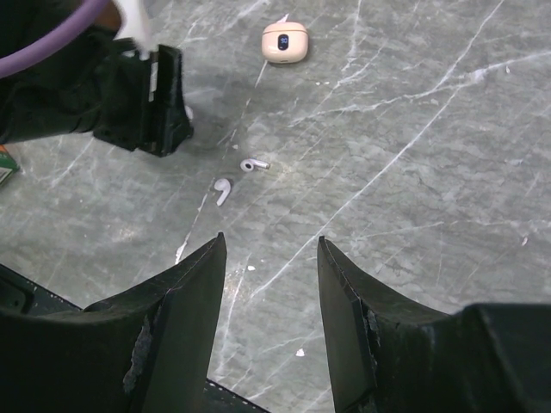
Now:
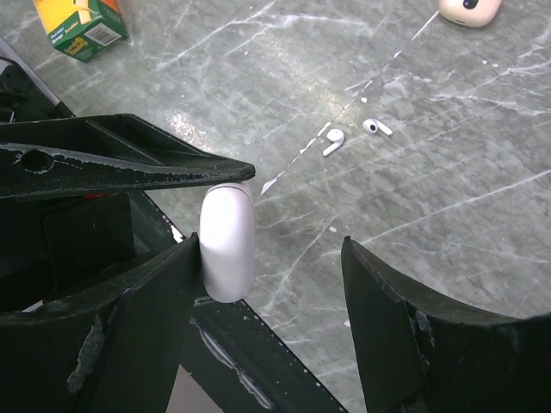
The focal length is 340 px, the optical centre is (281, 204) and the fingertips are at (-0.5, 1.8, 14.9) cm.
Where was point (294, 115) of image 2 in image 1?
[183, 181]
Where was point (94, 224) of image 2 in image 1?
out of view
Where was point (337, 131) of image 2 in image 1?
[221, 180]
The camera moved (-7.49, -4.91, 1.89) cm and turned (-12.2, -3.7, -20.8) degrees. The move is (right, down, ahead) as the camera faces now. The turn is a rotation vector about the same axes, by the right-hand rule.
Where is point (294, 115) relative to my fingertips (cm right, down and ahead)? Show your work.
Match in image 1: (183, 181)
Lens distortion: small
With the camera's turn undone = (183, 181) rotated by (12.2, 3.7, 20.8) degrees = (230, 77)
Parallax in x = 230 − 294 = -64 px
Pixels from centre = 230 − 281 = -51 px
Depth = (focal length × move right − pixels from centre × move ahead) ÷ parallax = (340 × (-7.49) − (-51) × 1.89) ÷ (-64) = (-2546.6 − (-96.39)) ÷ (-64) = -2450.21 ÷ (-64) = 38.3 cm
Right of the camera = (x − centre x) × depth ÷ focal length = (294 − 281) × 38.3 ÷ 340 = 1.5 cm
Down from the camera = (y − centre y) × depth ÷ focal length = (115 − 204) × 38.3 ÷ 340 = -10.0 cm
Offset = (right, down, depth) − fingertips = (1.5, -10.0, 38.3) − (-0.5, 1.8, 14.9) = (2.0, -11.8, 23.4) cm
Between the fingers? no
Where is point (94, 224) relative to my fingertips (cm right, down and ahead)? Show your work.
Match in image 1: out of view, so can't triangulate
Estimated depth ≈ 17.3 cm
Right of the camera = (x − centre x) × depth ÷ focal length = (94 − 281) × 17.3 ÷ 340 = -9.5 cm
Down from the camera = (y − centre y) × depth ÷ focal length = (224 − 204) × 17.3 ÷ 340 = 1.0 cm
Offset = (right, down, depth) − fingertips = (-9.5, 1.0, 17.3) − (-0.5, 1.8, 14.9) = (-9.0, -0.8, 2.4) cm
Between the fingers? no
